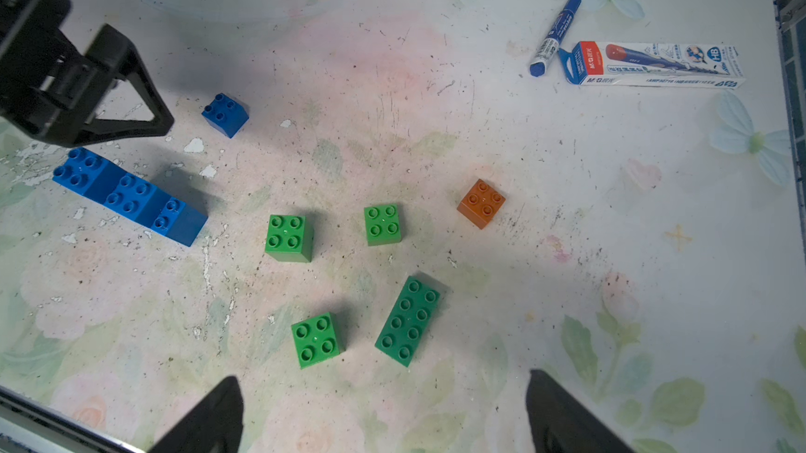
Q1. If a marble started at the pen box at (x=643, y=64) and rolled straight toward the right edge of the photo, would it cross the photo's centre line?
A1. no

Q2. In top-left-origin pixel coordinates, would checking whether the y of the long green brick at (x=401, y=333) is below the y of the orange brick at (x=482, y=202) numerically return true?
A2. no

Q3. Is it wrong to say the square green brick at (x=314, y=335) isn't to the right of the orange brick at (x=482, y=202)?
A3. no

